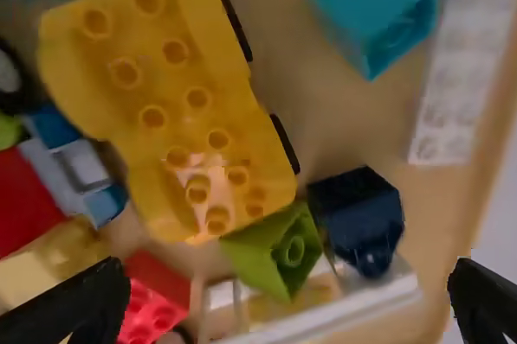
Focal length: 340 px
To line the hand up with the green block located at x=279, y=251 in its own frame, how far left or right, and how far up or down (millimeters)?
left by 3 mm / down by 30 mm
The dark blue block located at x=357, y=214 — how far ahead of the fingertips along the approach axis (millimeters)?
45 mm
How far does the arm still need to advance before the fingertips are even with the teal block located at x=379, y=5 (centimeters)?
6.1 cm
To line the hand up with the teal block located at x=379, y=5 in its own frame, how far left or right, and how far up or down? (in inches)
right by 1.3 in / up by 2.7 in
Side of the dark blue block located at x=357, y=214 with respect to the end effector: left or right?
right
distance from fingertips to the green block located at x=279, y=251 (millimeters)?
53 mm
